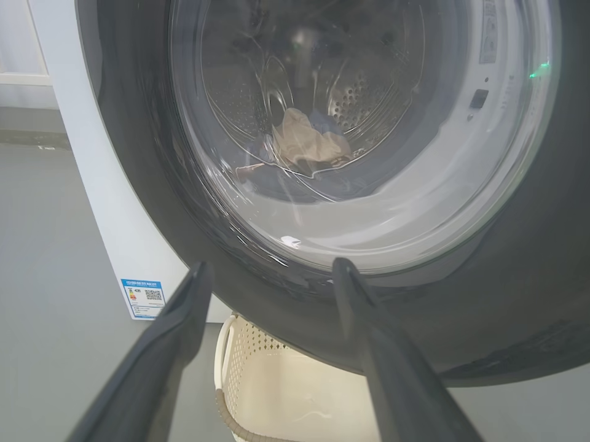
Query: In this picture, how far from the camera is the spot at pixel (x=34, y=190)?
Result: roughly 83.4 cm
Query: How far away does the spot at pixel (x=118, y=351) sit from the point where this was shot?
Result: roughly 51.6 cm
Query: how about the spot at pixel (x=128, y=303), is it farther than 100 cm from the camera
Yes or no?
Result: no
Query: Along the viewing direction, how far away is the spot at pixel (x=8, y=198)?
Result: roughly 79.4 cm
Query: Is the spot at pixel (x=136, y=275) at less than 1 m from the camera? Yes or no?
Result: yes
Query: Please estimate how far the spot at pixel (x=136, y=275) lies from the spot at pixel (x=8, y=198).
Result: roughly 66.3 cm
